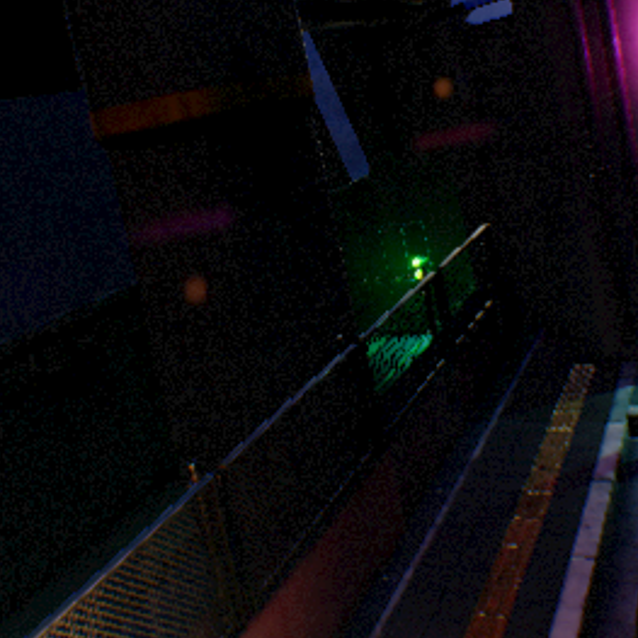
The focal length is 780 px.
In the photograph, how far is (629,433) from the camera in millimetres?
10181

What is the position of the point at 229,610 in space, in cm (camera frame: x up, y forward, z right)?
(-203, 621, -64)

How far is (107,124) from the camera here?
8.82 meters

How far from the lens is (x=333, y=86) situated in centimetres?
4157

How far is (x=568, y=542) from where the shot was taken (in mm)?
8108

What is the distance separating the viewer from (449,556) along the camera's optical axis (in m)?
8.33

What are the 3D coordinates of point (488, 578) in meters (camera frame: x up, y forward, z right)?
(-2.32, 7.86, 1.61)

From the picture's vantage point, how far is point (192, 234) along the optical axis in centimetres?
895

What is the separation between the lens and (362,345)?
8065 millimetres

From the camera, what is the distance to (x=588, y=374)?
11.6m

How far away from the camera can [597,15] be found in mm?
9805
